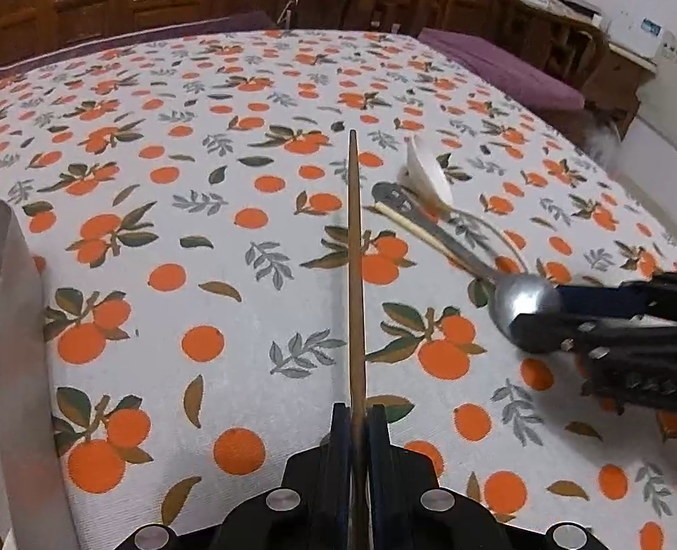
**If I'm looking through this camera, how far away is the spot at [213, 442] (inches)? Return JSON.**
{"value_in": 6.3}

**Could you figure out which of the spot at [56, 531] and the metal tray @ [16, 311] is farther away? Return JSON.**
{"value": "metal tray @ [16, 311]"}

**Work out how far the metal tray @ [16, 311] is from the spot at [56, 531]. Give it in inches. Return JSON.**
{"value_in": 3.7}

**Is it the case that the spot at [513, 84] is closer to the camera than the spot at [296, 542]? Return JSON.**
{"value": false}

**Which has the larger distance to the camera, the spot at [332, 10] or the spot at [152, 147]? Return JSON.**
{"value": "spot at [332, 10]"}

